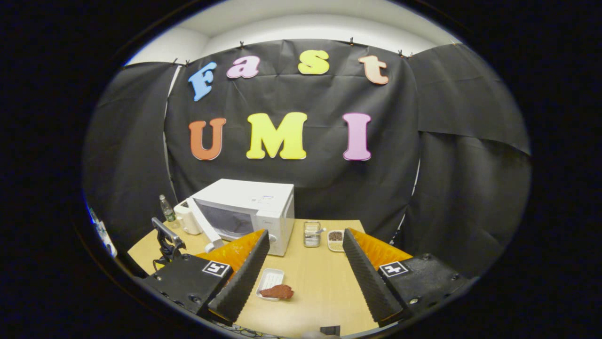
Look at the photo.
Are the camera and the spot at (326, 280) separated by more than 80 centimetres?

no

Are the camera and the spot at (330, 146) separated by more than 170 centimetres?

no

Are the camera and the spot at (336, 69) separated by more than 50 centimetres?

yes

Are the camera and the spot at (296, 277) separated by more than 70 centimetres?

no

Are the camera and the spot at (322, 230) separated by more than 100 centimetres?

no

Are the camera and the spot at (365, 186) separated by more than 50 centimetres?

yes

